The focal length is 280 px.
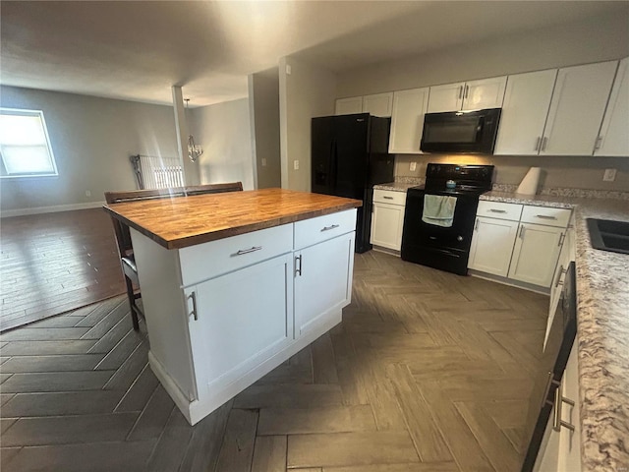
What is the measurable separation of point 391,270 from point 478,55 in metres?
2.48

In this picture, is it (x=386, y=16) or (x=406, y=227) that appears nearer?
(x=386, y=16)

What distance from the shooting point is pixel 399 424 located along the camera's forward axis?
135 centimetres

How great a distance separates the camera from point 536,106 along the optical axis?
259 centimetres

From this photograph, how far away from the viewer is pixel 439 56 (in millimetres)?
3156

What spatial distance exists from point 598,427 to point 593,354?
0.65ft

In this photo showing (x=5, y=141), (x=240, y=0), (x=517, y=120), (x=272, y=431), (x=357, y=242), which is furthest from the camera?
(x=5, y=141)

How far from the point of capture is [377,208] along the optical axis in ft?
11.5

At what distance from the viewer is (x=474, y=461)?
1.19 m

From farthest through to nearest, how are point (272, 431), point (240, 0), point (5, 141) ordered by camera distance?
point (5, 141) > point (240, 0) > point (272, 431)

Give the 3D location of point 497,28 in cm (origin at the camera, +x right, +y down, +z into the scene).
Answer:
(172, -195, 259)

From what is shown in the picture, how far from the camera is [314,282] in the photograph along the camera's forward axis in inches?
69.6

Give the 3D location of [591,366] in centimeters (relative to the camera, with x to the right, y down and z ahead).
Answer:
(54, 25, 54)

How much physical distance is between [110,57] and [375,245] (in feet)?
13.8

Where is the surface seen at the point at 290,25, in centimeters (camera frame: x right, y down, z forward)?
(-22, -194, 254)

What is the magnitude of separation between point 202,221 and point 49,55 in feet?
13.8

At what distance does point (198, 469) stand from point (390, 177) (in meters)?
3.52

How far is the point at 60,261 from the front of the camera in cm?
325

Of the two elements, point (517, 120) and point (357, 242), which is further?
point (357, 242)

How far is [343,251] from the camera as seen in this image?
1915 mm

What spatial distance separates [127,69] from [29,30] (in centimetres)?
133

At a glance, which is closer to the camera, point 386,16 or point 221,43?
point 386,16

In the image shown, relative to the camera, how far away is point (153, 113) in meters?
6.95
